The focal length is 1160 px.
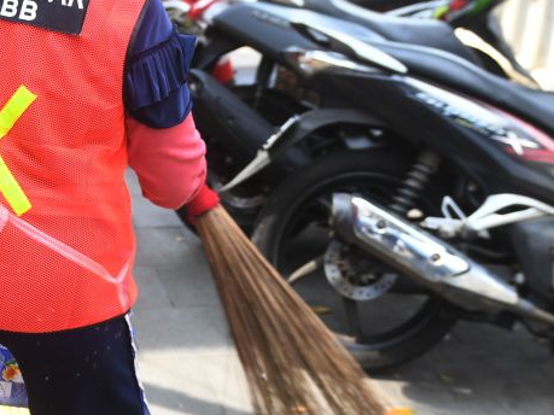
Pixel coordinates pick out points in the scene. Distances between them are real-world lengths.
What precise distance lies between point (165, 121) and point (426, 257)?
1503 mm

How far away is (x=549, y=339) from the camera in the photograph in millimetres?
3731

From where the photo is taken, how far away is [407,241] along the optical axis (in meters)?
3.49

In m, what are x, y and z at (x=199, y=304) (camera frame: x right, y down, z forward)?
(-0.29, 0.36, 4.26)

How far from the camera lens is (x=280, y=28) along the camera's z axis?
3.83 m

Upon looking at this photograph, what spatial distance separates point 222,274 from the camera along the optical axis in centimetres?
258

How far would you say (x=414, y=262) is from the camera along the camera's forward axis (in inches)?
137

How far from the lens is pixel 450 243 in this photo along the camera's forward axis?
367cm

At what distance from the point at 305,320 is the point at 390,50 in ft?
4.33

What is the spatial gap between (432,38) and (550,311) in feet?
3.58

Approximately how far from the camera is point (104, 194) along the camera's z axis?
217 centimetres

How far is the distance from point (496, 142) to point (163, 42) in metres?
1.69

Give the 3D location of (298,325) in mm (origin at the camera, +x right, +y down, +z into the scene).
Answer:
(50, 270, 2642)

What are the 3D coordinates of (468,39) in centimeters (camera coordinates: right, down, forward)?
(76, -67, 463)

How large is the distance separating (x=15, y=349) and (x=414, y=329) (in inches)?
72.7

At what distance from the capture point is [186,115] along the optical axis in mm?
2238

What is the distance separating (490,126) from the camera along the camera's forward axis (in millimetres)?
3563

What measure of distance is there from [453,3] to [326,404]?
2.55m
